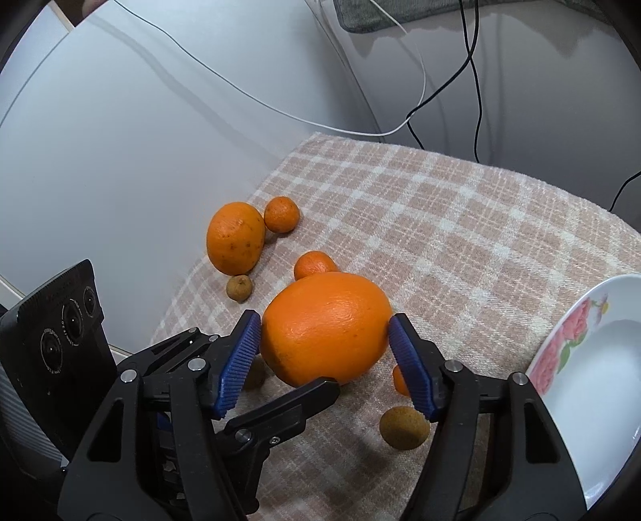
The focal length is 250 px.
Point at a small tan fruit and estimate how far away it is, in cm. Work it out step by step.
Location: (239, 286)
Opposite edges: (239, 275), (239, 302)
Apparent size = 302 - 275 = 27 px
True size ~ 2.7 cm
Depth = focal length * true size / apparent size = 250 * 2.7 / 27 = 25.0 cm
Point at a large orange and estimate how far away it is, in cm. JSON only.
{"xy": [236, 229], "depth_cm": 21.7}
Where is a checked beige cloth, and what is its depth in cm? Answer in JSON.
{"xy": [484, 254], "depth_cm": 15.0}
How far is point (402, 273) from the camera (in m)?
0.175
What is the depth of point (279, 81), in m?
0.299
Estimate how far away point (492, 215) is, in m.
0.160
